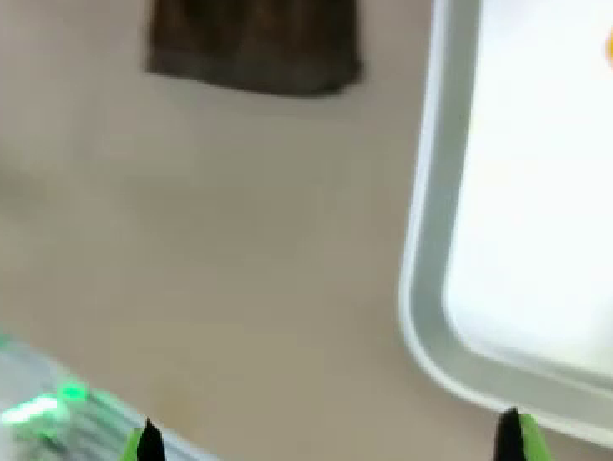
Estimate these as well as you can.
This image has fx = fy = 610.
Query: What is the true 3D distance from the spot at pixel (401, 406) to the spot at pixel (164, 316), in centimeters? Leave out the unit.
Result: 18.8
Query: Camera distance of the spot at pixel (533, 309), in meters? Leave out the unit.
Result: 0.294
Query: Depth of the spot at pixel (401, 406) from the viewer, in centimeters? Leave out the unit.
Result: 33.9
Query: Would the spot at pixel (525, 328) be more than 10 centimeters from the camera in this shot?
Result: Yes.
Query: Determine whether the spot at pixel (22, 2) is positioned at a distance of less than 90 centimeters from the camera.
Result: Yes.
